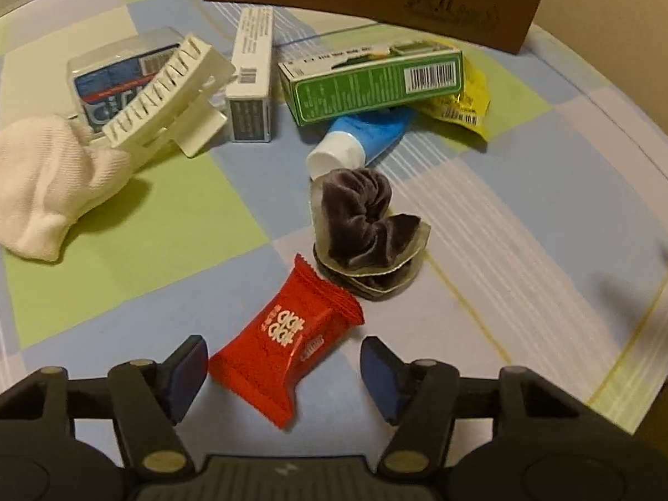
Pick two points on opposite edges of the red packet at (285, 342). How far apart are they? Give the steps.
Real size ≈ 6.3 cm
Edge pixels: (243, 398), (331, 283)
Size in the image = √((331 - 243)² + (398 - 283)²) = 145 px
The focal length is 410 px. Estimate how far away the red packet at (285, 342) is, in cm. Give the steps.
Distance from the camera = focal length × real size / size in the image = 410 × 6.3 / 145 = 17.8 cm
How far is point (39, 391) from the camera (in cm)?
8.0
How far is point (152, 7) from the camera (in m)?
0.37
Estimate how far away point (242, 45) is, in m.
0.26
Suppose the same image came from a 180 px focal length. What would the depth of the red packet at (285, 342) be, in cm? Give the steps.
Distance from the camera = focal length × real size / size in the image = 180 × 6.3 / 145 = 7.8 cm
